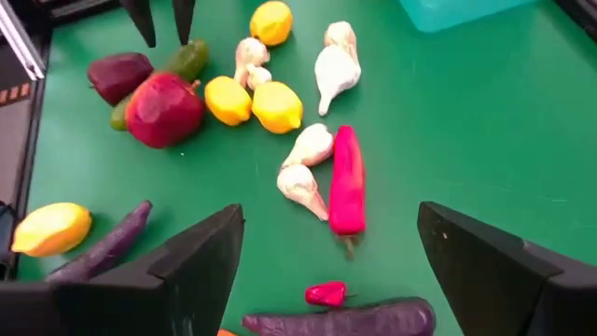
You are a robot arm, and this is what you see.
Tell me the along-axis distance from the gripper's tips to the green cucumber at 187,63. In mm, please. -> around 337 millimeters
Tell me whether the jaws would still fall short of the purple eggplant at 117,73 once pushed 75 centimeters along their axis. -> no
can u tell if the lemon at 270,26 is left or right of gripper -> left
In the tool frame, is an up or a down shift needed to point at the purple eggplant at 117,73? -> up
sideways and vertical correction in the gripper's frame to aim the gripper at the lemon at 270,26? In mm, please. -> left by 46 millimeters, then up by 91 millimeters
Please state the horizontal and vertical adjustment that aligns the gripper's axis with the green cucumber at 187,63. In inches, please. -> left by 6.2 inches, then up by 1.7 inches
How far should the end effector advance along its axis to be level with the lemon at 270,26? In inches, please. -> around 14.2 inches
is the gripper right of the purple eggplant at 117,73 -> yes
